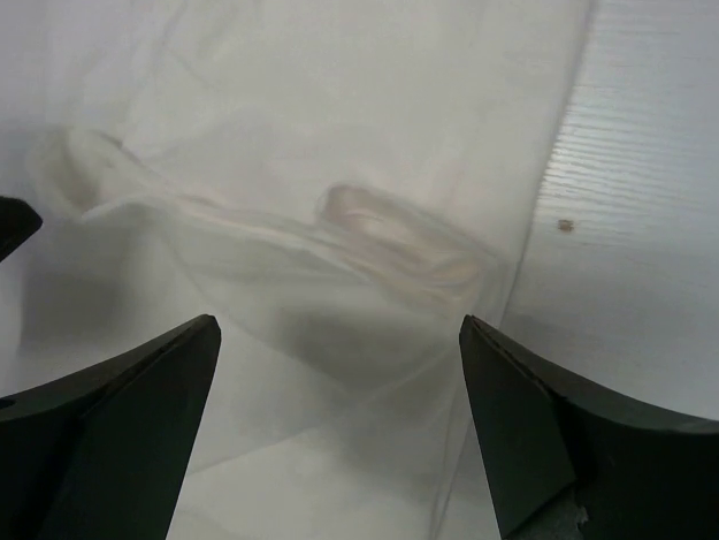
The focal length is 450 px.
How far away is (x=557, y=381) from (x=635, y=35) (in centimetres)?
15.8

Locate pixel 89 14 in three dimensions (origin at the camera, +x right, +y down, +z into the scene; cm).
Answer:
(-15.4, -14.5, 25.5)

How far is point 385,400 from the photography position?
0.224 metres

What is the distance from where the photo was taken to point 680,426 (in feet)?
0.199

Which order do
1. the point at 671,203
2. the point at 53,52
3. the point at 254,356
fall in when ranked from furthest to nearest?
the point at 53,52, the point at 254,356, the point at 671,203

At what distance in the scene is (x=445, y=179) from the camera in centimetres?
20.4

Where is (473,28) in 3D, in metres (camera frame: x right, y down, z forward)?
(0.049, -0.104, 0.194)

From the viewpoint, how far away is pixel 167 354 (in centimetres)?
10.8

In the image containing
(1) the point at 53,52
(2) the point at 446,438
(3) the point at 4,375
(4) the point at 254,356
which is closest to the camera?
(2) the point at 446,438

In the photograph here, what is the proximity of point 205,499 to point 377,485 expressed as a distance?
0.112 metres

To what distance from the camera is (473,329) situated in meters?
0.137

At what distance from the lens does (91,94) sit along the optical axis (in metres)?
0.261

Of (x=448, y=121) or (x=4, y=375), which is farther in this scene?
(x=4, y=375)

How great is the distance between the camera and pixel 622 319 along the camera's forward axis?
0.615 feet

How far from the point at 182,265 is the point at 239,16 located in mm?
134

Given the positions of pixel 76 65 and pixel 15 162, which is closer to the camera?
pixel 76 65

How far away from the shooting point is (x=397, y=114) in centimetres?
20.8

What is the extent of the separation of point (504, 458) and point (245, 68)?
0.213 metres

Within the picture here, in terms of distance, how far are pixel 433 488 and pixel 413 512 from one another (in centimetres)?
1.8

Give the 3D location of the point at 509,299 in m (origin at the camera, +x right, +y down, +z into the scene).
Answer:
(0.067, 0.013, 0.201)

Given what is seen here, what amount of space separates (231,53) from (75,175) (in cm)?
12.6

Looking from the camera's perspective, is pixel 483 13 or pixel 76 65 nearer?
pixel 483 13

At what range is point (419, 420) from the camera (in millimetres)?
219
